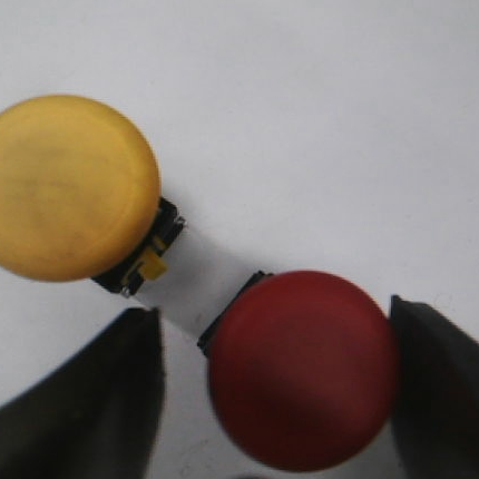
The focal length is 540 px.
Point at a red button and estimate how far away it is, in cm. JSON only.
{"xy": [304, 357], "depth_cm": 10.7}
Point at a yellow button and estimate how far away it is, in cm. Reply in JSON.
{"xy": [59, 178], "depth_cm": 10.7}
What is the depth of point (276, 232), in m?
0.19
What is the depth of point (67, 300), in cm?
17.6
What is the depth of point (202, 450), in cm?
17.2
